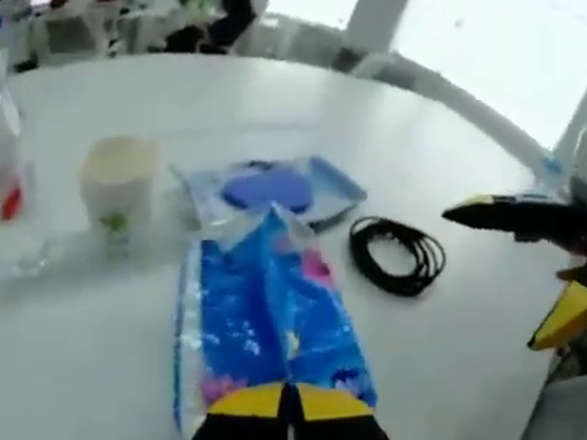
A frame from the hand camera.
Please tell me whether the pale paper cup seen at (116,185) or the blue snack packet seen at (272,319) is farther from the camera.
the pale paper cup
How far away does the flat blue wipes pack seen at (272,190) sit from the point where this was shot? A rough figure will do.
approx. 340 mm
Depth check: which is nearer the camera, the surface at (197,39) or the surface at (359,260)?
the surface at (359,260)
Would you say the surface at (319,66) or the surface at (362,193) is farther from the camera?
the surface at (319,66)
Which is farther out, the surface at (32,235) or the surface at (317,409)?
the surface at (32,235)
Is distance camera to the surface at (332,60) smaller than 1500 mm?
no
